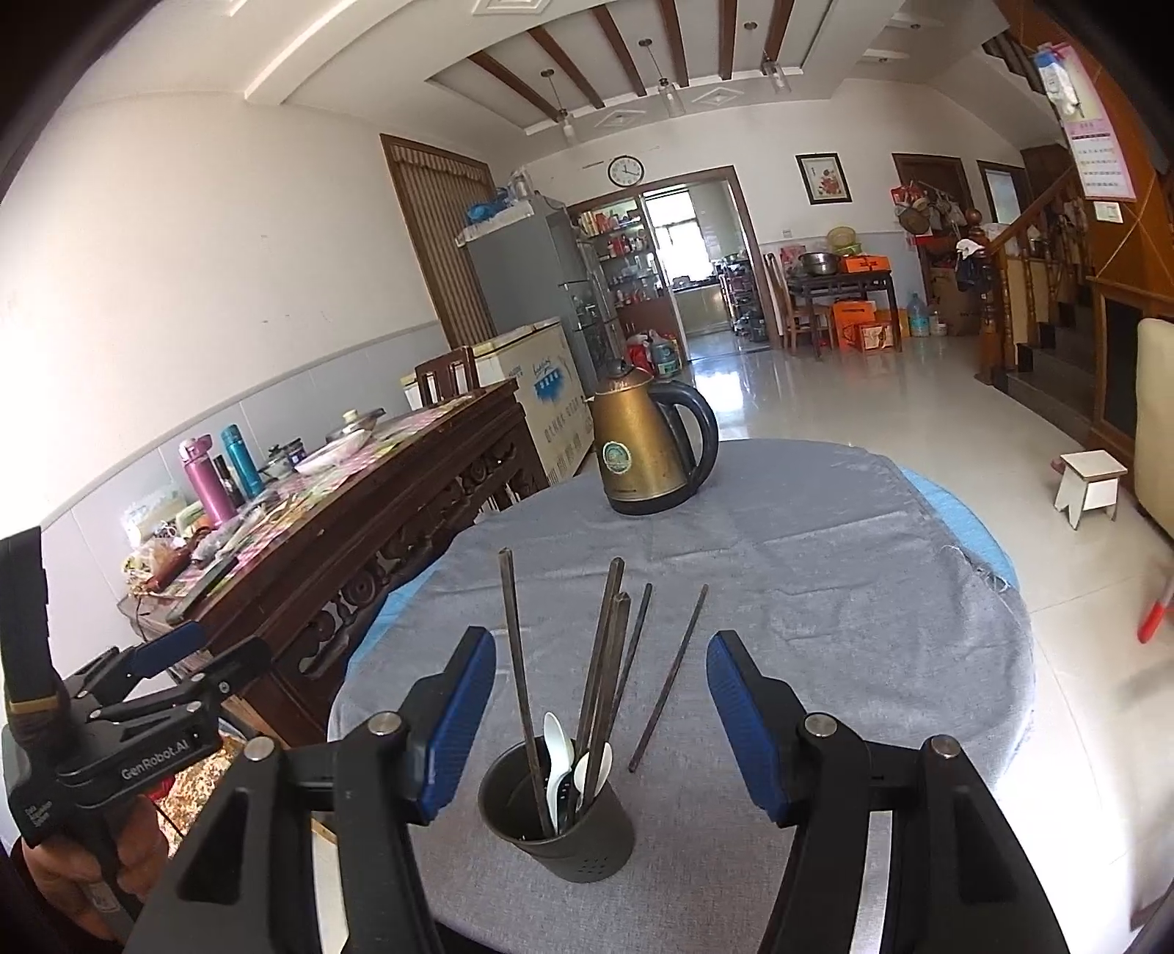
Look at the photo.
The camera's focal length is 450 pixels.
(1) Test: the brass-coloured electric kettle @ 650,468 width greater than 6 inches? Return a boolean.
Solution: True
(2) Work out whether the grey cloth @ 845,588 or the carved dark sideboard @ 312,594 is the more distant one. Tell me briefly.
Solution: The carved dark sideboard, it's more distant.
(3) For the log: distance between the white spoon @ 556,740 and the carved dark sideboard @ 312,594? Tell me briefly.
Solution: My estimate is 18.8 inches.
